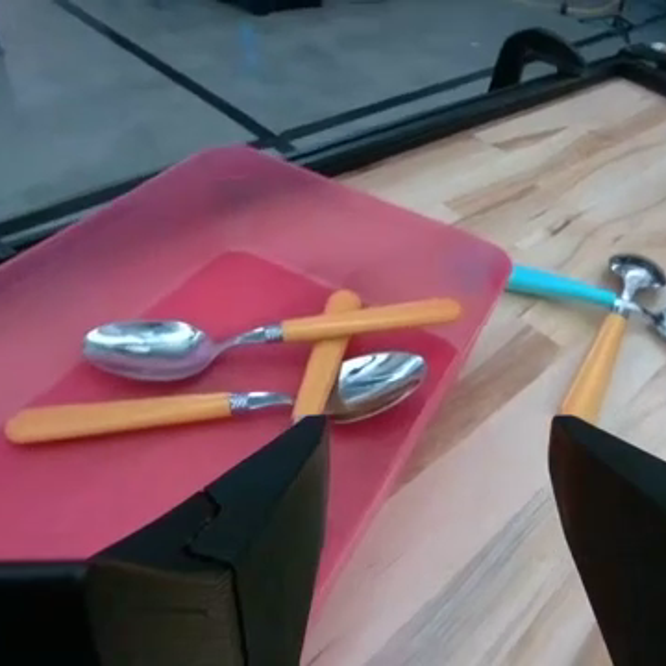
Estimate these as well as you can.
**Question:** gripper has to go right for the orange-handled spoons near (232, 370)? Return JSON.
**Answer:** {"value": false}

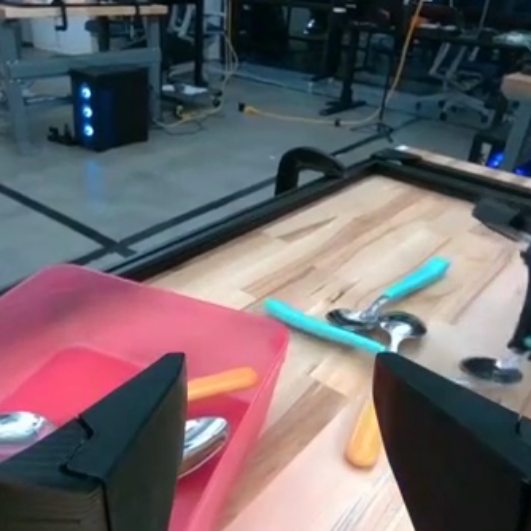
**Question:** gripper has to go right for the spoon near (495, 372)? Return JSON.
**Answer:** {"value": true}

